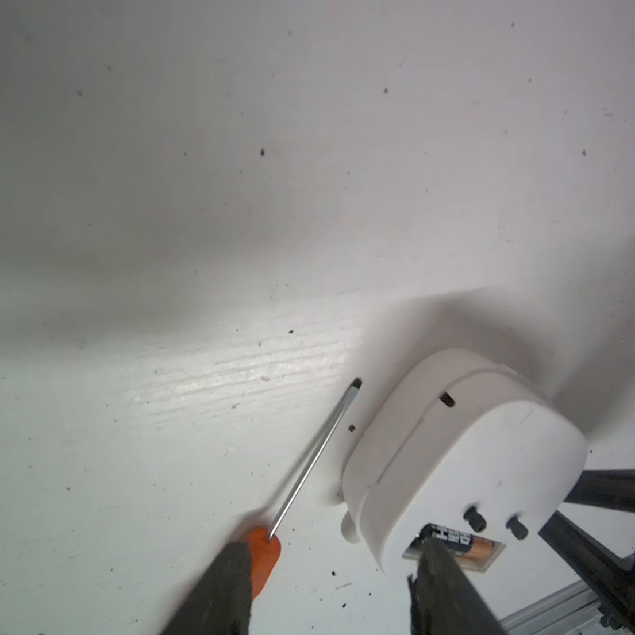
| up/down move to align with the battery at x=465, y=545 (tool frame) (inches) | down 2.2 |
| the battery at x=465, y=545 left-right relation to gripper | right |
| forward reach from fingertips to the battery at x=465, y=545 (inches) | 1.8 |
